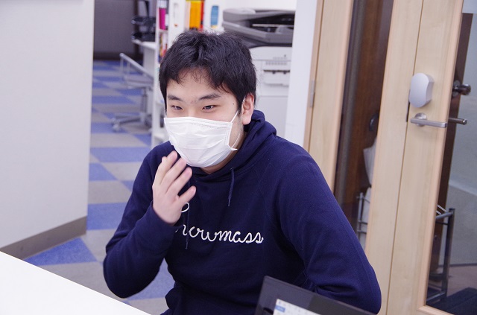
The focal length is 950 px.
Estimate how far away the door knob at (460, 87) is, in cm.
430.0
